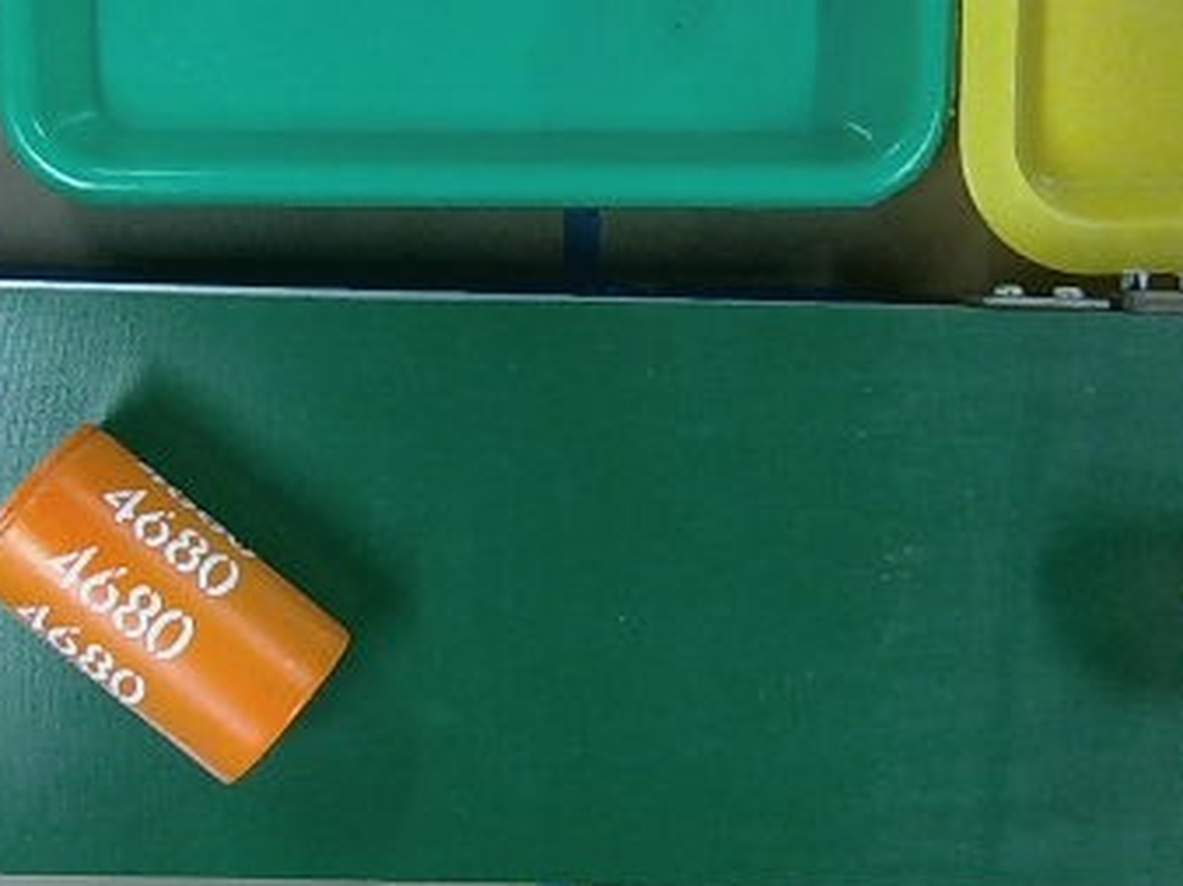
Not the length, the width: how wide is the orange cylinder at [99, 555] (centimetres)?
~5 centimetres

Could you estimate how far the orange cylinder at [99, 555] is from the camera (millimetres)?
~381 millimetres

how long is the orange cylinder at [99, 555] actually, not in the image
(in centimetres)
~8 centimetres

